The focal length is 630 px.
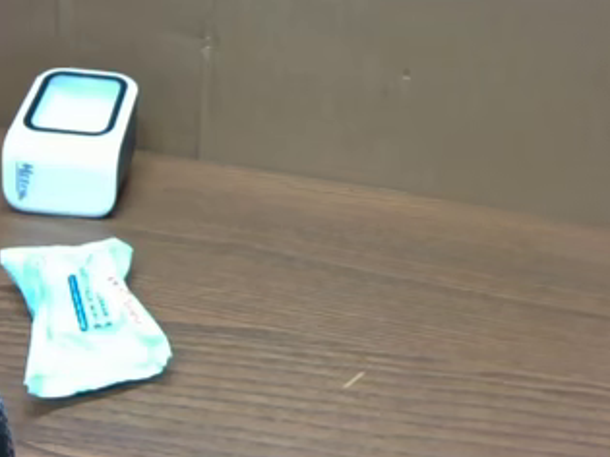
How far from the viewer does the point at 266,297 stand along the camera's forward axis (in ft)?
1.466

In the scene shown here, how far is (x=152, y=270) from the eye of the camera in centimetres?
45.9

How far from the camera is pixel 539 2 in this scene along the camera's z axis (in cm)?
54.1

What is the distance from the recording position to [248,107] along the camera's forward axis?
0.621 meters

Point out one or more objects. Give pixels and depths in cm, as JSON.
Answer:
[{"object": "brown board wall", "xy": [473, 8], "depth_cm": 55.0}, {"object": "packet", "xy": [91, 324], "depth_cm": 35.2}]

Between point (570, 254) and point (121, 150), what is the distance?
40.1 centimetres

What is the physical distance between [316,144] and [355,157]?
0.135ft

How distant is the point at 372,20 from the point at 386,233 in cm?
19.5

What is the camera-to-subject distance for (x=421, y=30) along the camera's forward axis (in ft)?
1.851

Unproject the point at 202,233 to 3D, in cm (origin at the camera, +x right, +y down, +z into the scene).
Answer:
(-8.3, 0.4, 51.4)

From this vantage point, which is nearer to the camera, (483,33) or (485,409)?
(485,409)

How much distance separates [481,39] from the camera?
0.561 m

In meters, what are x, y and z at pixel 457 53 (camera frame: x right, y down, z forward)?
(0.141, -0.162, 0.570)

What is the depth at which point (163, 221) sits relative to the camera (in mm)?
527

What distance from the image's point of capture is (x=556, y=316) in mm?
470

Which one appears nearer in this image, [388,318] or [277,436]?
[277,436]

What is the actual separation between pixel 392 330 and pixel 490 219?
0.225 metres

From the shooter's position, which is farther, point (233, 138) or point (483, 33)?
point (233, 138)
